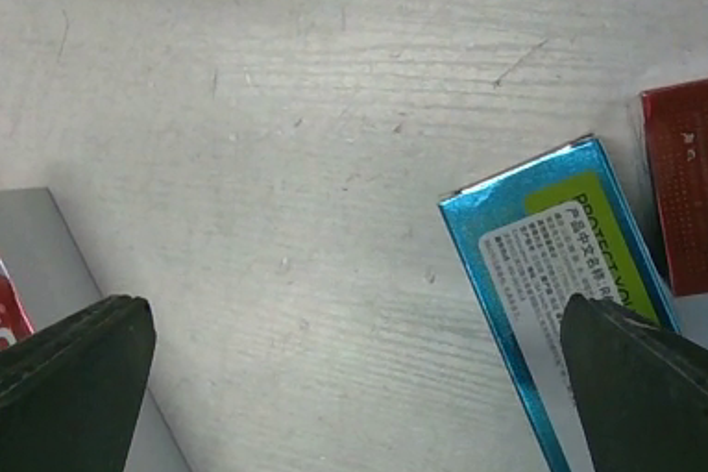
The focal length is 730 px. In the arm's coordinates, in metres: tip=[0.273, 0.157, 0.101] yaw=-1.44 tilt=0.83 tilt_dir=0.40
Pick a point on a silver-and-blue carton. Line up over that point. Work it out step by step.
Silver-and-blue carton: pixel (544, 232)
Spot straight below the gripper: (430, 243)
Offset right in the picture ~ 0.038 m
Offset up in the picture ~ 0.010 m
Picture right, in the arm's axes = (cos(yaw), sin(yaw)) = (cos(-1.44), sin(-1.44)) = (0.130, -0.991)
Picture up, in the arm's axes = (-sin(yaw), cos(yaw)) = (0.991, 0.130)
Move = offset right * picture right + offset up * picture up = 0.038 * (0.130, -0.991) + 0.010 * (0.991, 0.130) = (0.015, -0.036) m
Target = tip + move = (0.273, 0.157) + (0.015, -0.036) = (0.288, 0.121) m
Length of the move = sqrt(0.015**2 + (-0.036)**2) = 0.039 m
Lined up before the move (within 0.02 m)? 0.039 >= 0.02, so no
